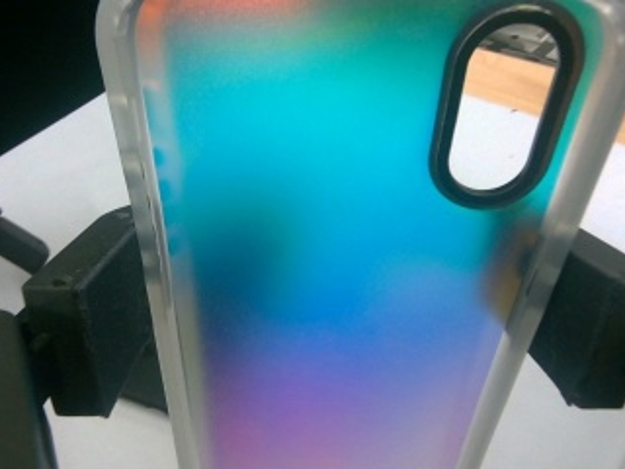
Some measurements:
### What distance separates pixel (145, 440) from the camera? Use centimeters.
24.0 cm

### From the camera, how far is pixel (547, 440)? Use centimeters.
21.2 cm

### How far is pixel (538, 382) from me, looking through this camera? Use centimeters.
22.9 cm

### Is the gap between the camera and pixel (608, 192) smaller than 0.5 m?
yes

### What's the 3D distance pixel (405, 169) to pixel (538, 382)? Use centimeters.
20.7 cm

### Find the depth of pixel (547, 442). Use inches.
8.3 in

